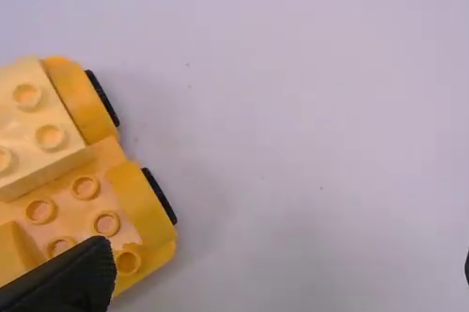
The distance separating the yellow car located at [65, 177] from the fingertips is 9.0 centimeters.
